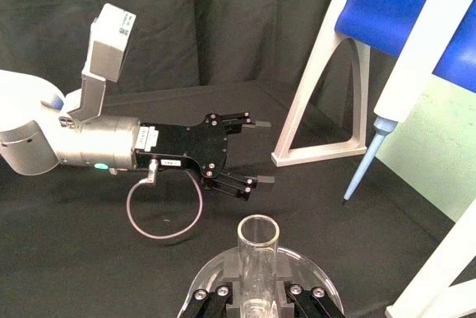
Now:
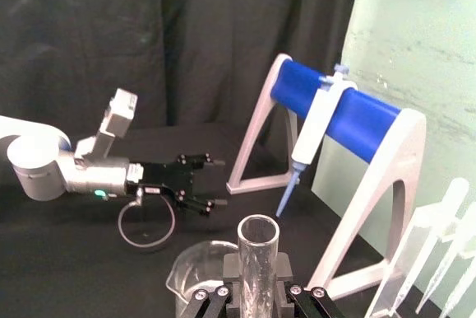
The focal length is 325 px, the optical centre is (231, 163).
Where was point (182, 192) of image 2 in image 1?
[212, 165]
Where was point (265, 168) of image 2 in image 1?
[321, 134]
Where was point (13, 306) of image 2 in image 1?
out of view
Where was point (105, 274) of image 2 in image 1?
[111, 273]
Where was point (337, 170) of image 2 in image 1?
[407, 136]
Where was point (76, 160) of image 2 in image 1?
[61, 120]
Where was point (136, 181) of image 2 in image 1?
[147, 150]
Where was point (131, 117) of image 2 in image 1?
[122, 47]
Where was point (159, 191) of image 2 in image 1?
[179, 164]
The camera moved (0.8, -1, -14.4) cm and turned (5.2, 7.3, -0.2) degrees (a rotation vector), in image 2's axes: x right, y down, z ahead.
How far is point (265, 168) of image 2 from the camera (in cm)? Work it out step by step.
In image 1: (321, 134)
Lens distortion: small
Corrected for the turn = (321, 134) rotated by (-5.2, -7.3, 0.2) degrees = (277, 164)
Disparity in x = 277 − 265 = 12 px
Pixels from centre = 277 − 231 = 46 px
Depth = (focal length × move right − pixels from centre × move ahead) / disparity = (325 × 0.8 − 46 × (-14.4)) / 12 = (260 − (-662.4)) / 12 = 922.4 / 12 = 76.9 cm
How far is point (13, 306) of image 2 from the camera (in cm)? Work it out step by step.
In image 1: out of view, so can't triangulate
Estimated depth ≈ 40.3 cm
